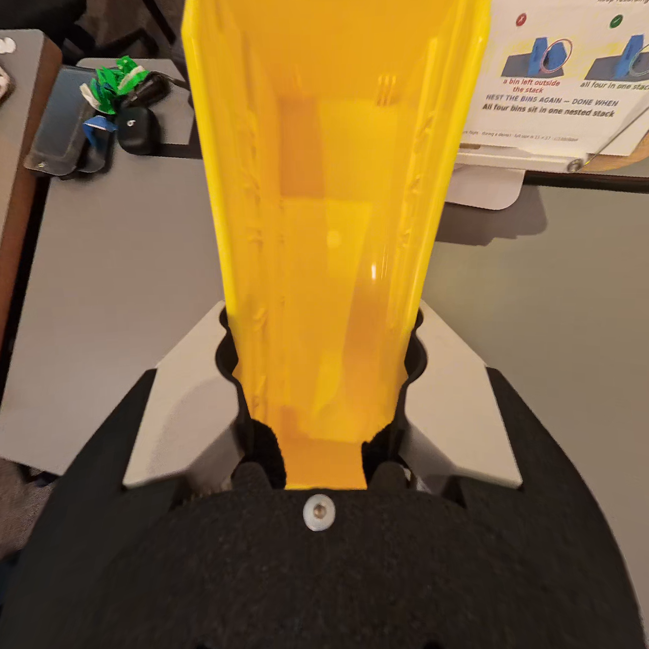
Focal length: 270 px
<question>Estimate, in the real 3D scene, the distance from the stand at column 561, row 98 to the small black case at column 138, row 132.</question>
<answer>22.7 inches</answer>
<question>The stand at column 561, row 98 is how far from the camera?</question>
<answer>9.3 inches</answer>
<question>Tell me the distance between the camera and the yellow bin at column 333, row 158.</question>
<answer>7.2 inches</answer>
